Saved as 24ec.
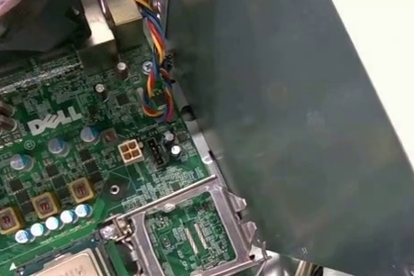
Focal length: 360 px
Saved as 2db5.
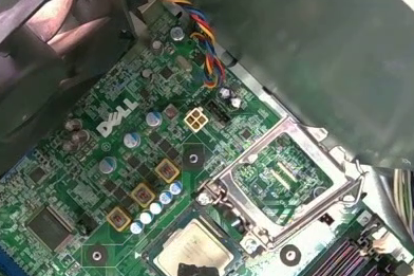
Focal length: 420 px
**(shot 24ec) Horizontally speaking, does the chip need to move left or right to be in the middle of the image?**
right

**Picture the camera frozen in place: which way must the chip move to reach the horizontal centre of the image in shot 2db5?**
right

